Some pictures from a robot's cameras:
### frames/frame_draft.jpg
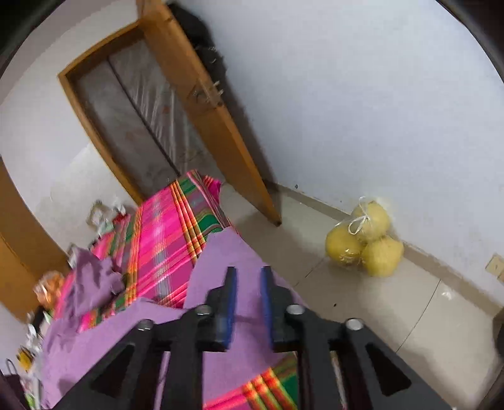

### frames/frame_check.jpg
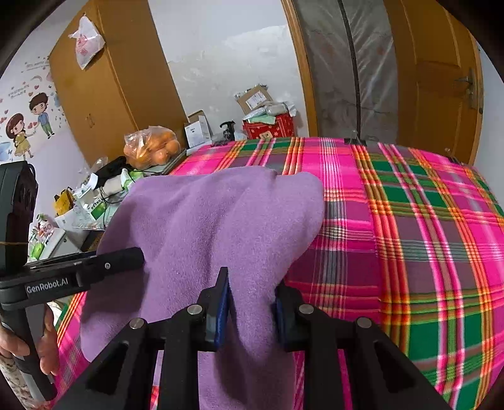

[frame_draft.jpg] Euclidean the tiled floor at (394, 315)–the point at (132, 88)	2422 millimeters
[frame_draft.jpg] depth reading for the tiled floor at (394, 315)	555 millimeters
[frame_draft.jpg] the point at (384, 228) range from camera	625 millimeters
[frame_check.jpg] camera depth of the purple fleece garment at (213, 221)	141 millimeters
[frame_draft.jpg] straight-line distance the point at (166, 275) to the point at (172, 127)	1768 millimeters
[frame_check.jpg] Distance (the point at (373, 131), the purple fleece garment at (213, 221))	1812 millimeters
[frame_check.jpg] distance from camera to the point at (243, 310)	92 millimeters
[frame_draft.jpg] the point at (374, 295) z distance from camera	665 millimeters
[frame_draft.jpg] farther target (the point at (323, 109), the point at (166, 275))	The point at (323, 109)
